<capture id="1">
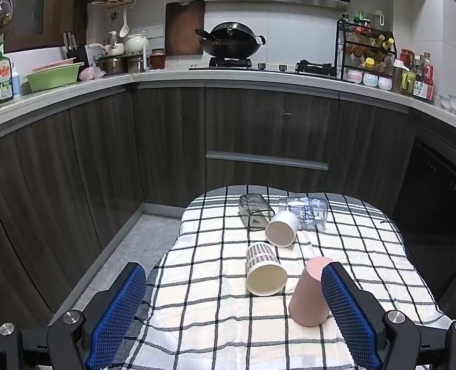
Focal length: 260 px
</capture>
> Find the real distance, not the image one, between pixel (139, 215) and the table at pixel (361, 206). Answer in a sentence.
They're about 46.4 in apart.
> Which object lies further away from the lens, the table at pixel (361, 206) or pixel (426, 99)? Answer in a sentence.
Pixel (426, 99) sits farther back.
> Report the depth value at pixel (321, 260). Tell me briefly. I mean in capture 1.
14.4 in, roughly.
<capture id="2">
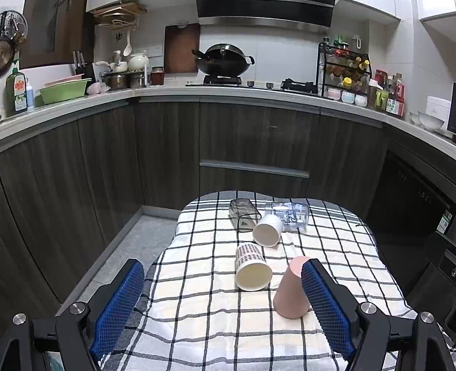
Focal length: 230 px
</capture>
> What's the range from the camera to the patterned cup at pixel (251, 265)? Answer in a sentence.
It's 16.1 in away.
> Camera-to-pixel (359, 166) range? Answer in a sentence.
I'd estimate 42.9 in.
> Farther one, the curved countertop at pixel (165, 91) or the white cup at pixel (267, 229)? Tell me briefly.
Looks like the curved countertop.
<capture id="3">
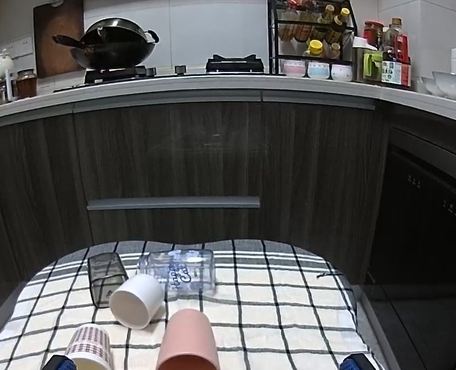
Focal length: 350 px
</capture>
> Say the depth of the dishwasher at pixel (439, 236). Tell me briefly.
About 28.0 in from the camera.
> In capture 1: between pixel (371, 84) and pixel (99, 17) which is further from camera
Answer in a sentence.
The farther one is pixel (99, 17).
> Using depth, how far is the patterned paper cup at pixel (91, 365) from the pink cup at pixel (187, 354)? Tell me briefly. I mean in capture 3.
About 4.3 in, straight-line.
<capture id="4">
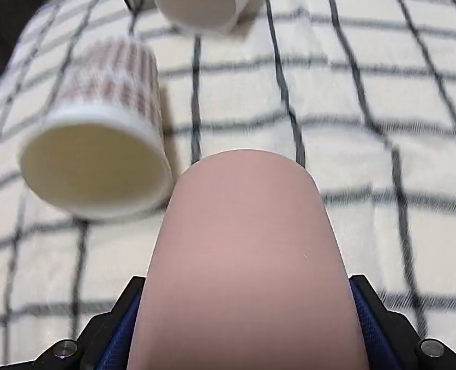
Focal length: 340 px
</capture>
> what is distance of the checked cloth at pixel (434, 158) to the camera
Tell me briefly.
Around 6.3 in.
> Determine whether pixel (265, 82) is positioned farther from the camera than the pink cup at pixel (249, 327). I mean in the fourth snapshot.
yep
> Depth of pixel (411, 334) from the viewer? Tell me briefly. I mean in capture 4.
About 2.9 in.
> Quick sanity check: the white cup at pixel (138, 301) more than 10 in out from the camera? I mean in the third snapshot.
yep
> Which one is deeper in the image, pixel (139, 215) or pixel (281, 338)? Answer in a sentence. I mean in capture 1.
That's pixel (139, 215).
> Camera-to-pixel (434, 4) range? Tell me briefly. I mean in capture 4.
Depth: 8.7 in.
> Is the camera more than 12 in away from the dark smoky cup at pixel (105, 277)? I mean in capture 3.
yep
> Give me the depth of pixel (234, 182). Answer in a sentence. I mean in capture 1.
That's 50.5 in.
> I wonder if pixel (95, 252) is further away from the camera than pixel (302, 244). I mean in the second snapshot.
yep
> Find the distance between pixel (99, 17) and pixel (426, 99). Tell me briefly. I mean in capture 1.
Looks like 82.1 in.
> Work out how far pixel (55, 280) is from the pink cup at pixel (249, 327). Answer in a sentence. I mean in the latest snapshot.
I get 5.6 in.
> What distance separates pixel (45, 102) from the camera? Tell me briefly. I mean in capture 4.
Maybe 9.5 in.
